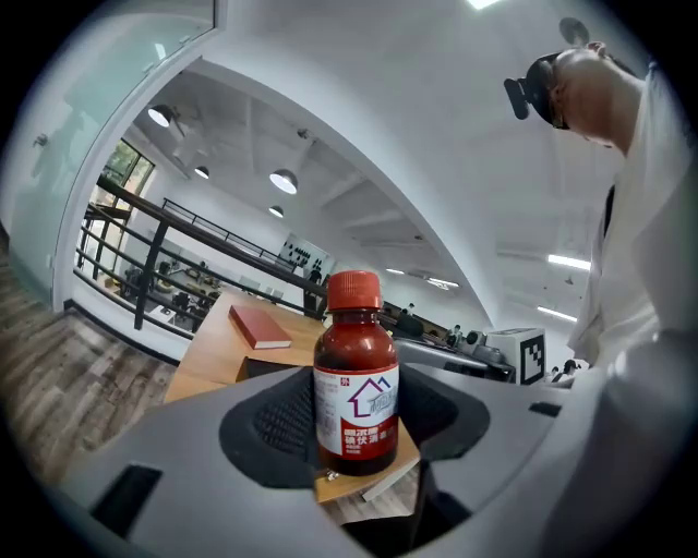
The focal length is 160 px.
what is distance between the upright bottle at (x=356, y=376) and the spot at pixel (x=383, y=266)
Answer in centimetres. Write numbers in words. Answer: Eight hundred twenty-five centimetres.
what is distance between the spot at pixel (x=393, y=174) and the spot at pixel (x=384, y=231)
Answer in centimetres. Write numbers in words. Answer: Four hundred twenty-five centimetres.
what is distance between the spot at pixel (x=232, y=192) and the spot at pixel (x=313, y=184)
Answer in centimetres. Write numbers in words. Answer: Three hundred fifteen centimetres.
